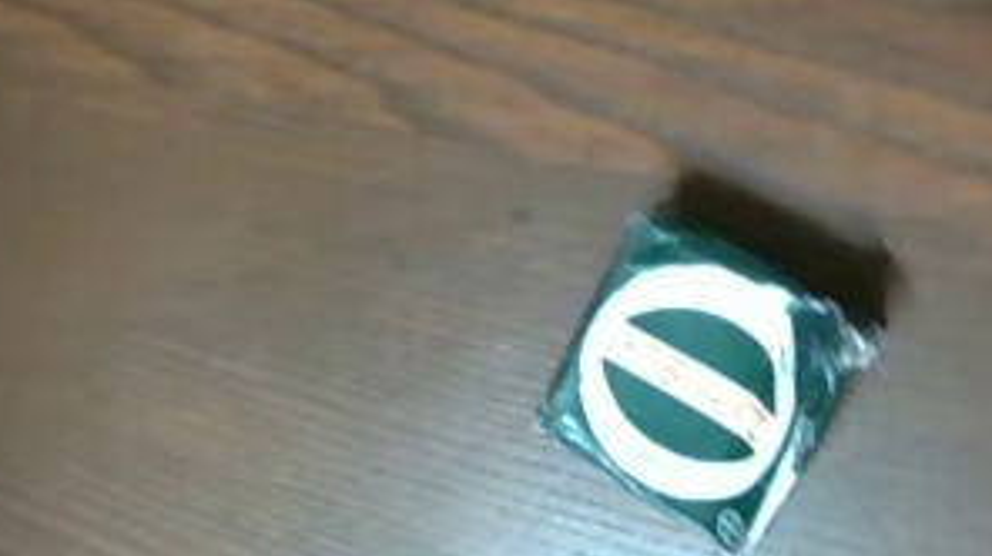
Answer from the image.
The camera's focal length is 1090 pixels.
required jaw opening for the small dark green packet: 6.1 cm.
